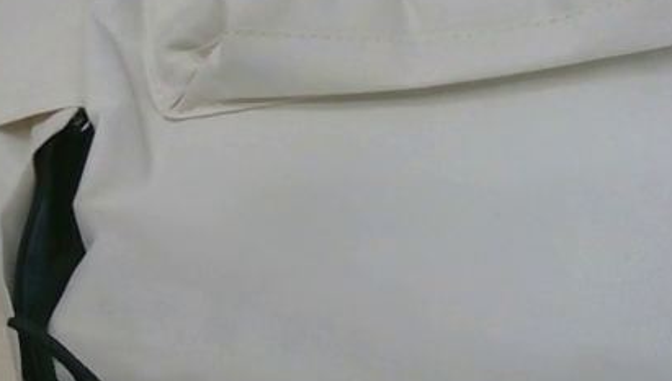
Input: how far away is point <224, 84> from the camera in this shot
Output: 26.4 centimeters.
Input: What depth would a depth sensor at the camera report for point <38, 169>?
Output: 26.7 centimeters.
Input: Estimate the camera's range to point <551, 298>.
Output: 23.0 centimeters.
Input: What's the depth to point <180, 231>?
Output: 24.3 centimeters.
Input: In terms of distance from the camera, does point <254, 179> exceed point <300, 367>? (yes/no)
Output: Yes.
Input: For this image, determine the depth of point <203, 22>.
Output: 26.9 centimeters.
